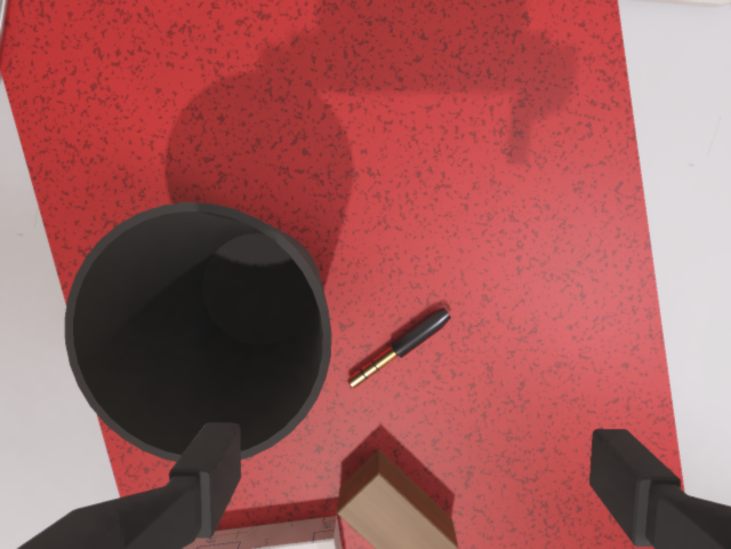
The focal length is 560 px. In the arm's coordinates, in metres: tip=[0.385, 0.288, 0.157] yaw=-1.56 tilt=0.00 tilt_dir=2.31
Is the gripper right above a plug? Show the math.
Plug: at (402, 344)
Spot straight below the gripper: (396, 322)
Error right in the picture ≈ 0.003 m
Error up in the picture ≈ -0.009 m
Picture right, in the arm's axes = (cos(yaw), sin(yaw)) = (cos(-1.56), sin(-1.56)) = (0.011, -1.000)
Picture up, in the arm's axes = (-sin(yaw), cos(yaw)) = (1.000, 0.011)
Move = error right × picture right + error up × picture up = 0.003 × (0.011, -1.000) + (-0.009) × (1.000, 0.011) = (-0.009, -0.003) m
Goal = tip + move = (0.385, 0.288) + (-0.009, -0.003) = (0.376, 0.285) m
Distance to move = √((-0.009)² + (-0.003)²) = 0.009 m
Lined up (within 0.02 m)? 0.009 < 0.02, so yes
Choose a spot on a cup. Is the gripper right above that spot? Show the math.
Cup: at (198, 328)
Spot straight below the gripper: (396, 322)
Error right in the picture ≈ -0.098 m
Error up in the picture ≈ 0.001 m
Picture right, in the arm's axes = (cos(yaw), sin(yaw)) = (cos(-1.56), sin(-1.56)) = (0.011, -1.000)
Picture up, in the arm's axes = (-sin(yaw), cos(yaw)) = (1.000, 0.011)
Move = error right × picture right + error up × picture up = -0.098 × (0.011, -1.000) + 0.001 × (1.000, 0.011) = (0.000, 0.098) m
Goal = tip + move = (0.385, 0.288) + (0.000, 0.098) = (0.385, 0.386) m
Distance to move = √(0.000² + 0.098²) = 0.098 m
Lined up (within 0.02 m)? 0.098 ≥ 0.02, so no
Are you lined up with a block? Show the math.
Block: at (393, 509)
Spot straight below the gripper: (396, 322)
Error right in the picture ≈ -0.002 m
Error up in the picture ≈ -0.088 m
Picture right, in the arm's axes = (cos(yaw), sin(yaw)) = (cos(-1.56), sin(-1.56)) = (0.011, -1.000)
Picture up, in the arm's axes = (-sin(yaw), cos(yaw)) = (1.000, 0.011)
Move = error right × picture right + error up × picture up = -0.002 × (0.011, -1.000) + (-0.088) × (1.000, 0.011) = (-0.088, 0.001) m
Goal = tip + move = (0.385, 0.288) + (-0.088, 0.001) = (0.297, 0.289) m
Distance to move = √((-0.088)² + 0.001²) = 0.088 m
Lined up (within 0.02 m)? 0.088 ≥ 0.02, so no
